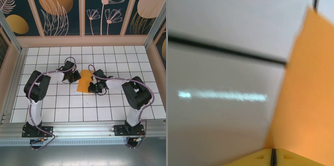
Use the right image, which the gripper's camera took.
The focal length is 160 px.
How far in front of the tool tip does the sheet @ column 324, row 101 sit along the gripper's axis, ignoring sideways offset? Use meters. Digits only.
0.035
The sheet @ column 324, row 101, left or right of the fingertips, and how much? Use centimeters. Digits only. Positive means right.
3.7
